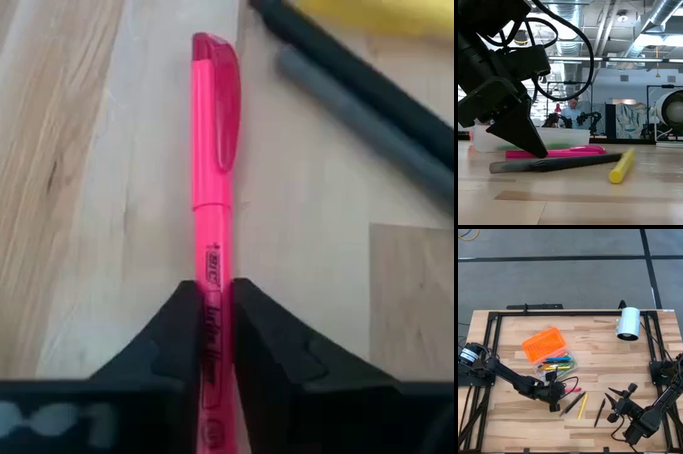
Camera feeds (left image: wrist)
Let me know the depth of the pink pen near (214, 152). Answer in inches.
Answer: The pink pen near (214, 152) sits about 4 in away.
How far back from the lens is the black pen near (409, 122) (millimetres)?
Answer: The black pen near (409, 122) sits about 111 mm away.
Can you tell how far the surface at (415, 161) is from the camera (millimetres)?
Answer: 110 mm, roughly.
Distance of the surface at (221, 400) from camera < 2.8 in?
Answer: No.
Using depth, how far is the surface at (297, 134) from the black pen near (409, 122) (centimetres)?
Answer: They're about 3 cm apart.
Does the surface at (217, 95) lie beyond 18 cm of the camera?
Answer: No.
